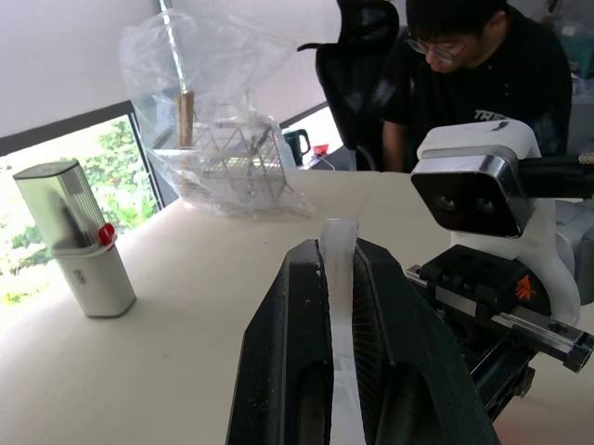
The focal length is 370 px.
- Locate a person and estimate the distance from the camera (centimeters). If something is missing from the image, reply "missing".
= <483, 75>, 87.6 cm
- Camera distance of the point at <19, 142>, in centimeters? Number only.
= 68.6
